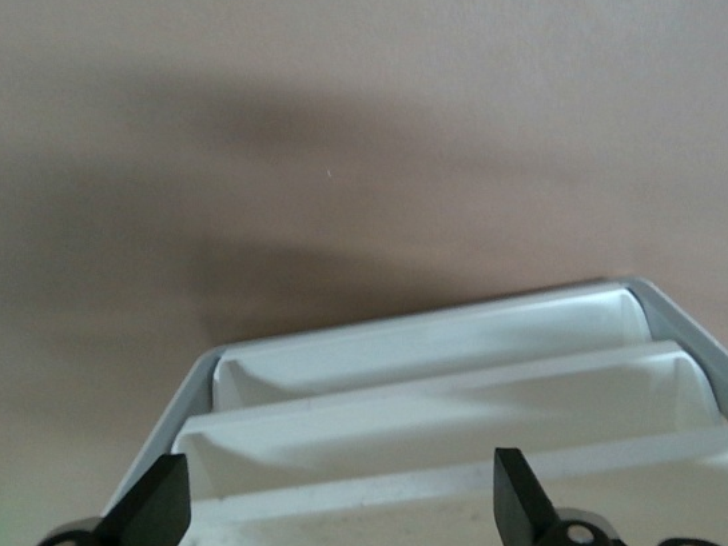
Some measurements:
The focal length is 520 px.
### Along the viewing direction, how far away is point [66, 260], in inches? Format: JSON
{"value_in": 12.9}

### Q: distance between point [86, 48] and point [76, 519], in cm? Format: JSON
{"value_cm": 36.5}

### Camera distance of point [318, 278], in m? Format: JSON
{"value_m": 0.324}

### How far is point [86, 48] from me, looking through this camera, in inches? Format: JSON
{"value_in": 10.8}

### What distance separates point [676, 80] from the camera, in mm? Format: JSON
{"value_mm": 263}

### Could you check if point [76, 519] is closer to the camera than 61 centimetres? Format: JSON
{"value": true}

